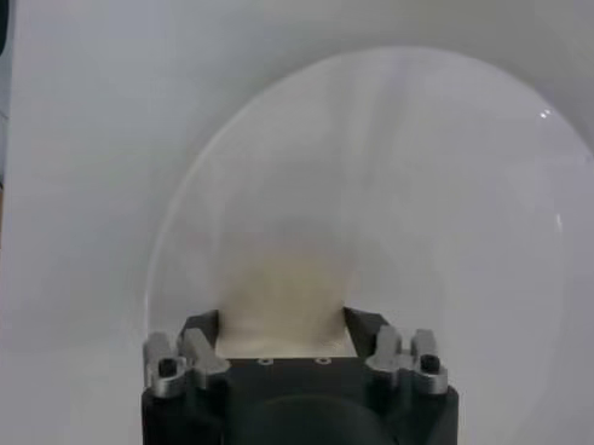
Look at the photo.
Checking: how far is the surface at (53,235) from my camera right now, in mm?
219 millimetres

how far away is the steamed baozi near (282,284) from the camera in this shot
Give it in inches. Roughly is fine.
10 inches

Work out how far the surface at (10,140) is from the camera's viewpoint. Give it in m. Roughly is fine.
0.21 metres

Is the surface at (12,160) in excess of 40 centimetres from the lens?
no

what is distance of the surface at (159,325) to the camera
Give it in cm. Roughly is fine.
22 centimetres

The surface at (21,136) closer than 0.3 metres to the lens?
yes

